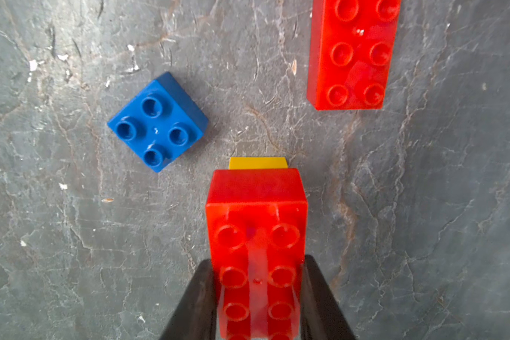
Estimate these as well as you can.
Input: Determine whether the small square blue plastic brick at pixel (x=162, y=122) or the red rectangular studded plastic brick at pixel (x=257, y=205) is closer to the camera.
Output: That would be the red rectangular studded plastic brick.
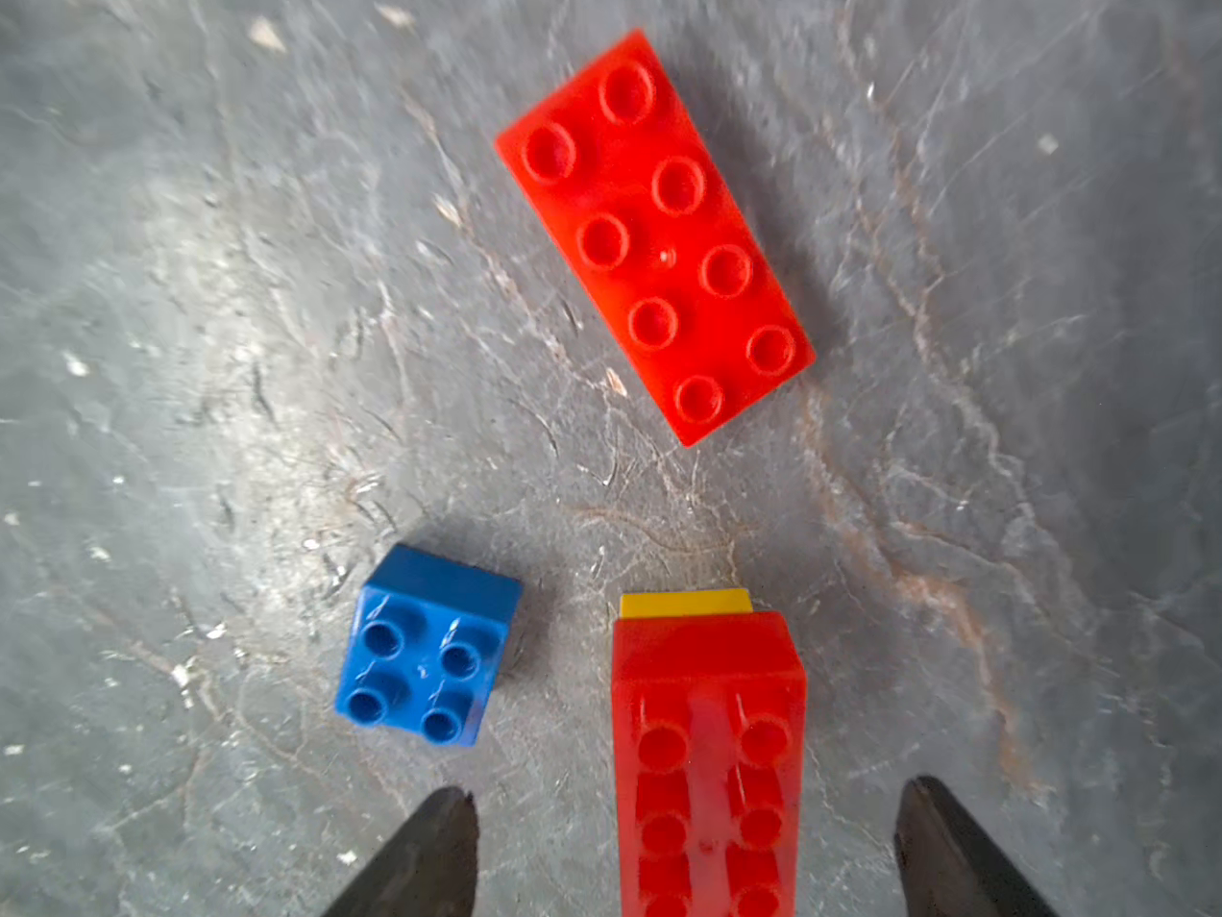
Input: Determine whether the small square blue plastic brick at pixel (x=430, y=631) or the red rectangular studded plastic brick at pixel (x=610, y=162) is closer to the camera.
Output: That would be the red rectangular studded plastic brick.
